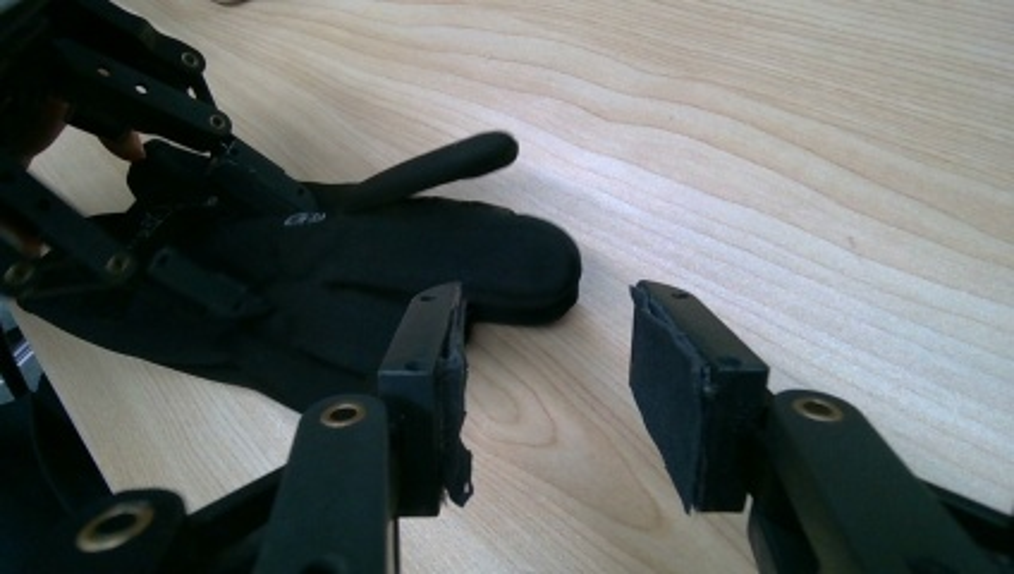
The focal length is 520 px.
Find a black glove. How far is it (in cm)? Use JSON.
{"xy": [336, 264], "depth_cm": 19.2}
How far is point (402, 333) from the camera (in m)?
0.084
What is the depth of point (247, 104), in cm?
27.3
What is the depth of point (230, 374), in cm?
19.6
